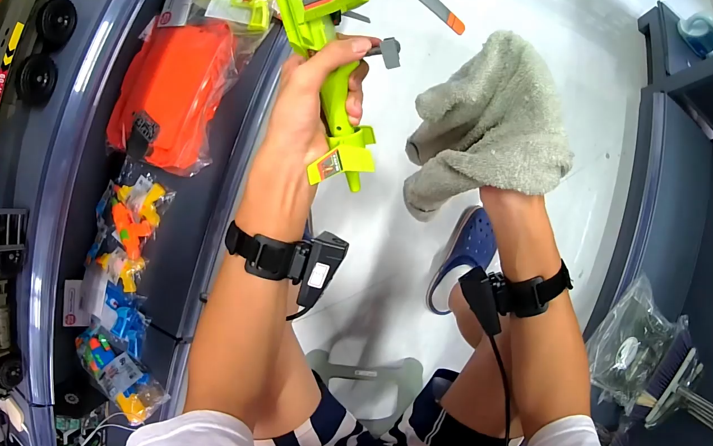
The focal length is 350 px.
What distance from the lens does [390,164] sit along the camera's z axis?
888mm

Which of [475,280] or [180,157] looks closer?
[475,280]

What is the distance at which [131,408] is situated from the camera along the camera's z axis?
0.686 metres

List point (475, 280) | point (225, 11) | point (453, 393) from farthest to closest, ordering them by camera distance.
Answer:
point (225, 11)
point (453, 393)
point (475, 280)

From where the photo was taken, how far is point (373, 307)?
3.008 feet

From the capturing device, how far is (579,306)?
0.931 meters

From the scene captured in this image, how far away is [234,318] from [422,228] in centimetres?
69.3

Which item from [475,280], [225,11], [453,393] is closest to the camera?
[475,280]

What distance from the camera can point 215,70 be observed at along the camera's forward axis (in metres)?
0.660

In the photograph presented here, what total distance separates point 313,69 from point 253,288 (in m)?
0.188

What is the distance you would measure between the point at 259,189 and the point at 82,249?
78.5cm

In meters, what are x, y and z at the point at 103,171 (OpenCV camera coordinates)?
(-0.649, -0.127, 0.708)

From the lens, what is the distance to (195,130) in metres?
0.692

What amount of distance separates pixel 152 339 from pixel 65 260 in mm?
319

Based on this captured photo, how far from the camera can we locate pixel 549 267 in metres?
0.272

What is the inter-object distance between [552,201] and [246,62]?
37.01 inches

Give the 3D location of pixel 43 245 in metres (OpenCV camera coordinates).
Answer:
(-0.397, 0.038, 0.305)

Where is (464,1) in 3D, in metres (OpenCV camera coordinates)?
(0.360, -0.673, 0.874)

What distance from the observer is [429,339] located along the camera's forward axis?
0.925 meters

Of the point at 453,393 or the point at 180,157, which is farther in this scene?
the point at 180,157

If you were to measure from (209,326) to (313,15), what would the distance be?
28.3 cm

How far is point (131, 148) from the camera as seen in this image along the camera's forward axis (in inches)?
26.68
